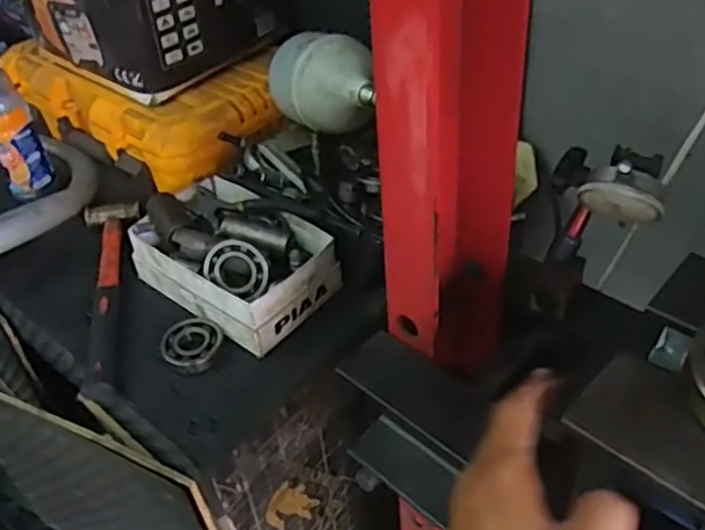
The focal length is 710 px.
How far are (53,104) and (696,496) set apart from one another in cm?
97.4

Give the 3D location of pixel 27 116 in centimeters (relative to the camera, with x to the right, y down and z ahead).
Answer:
(-43.3, -19.7, 92.5)

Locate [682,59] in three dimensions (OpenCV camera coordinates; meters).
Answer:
(0.318, -0.199, 0.685)

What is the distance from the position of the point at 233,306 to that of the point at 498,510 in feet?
1.390

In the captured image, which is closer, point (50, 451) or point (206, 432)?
point (206, 432)

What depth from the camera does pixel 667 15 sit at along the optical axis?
0.680 metres

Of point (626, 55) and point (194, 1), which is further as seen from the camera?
point (194, 1)

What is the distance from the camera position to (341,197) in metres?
0.883

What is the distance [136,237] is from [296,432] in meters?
0.294

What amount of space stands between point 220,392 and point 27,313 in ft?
1.047

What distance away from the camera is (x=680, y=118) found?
2.303 ft

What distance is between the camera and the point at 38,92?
107.1 centimetres

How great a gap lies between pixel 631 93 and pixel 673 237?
0.185m

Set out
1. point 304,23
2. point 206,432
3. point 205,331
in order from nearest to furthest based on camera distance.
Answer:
point 206,432 < point 205,331 < point 304,23

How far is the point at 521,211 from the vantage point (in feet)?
2.894

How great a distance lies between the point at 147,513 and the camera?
0.793 m

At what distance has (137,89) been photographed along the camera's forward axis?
91.8cm

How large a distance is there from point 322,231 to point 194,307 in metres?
0.168

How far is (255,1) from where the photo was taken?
968 mm

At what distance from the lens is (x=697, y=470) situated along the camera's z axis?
36.9 cm

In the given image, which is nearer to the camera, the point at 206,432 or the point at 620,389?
the point at 620,389

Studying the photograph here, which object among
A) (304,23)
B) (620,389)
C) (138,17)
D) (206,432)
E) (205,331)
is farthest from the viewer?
(304,23)

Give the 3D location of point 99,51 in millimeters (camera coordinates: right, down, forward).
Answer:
(-341, -286, 934)
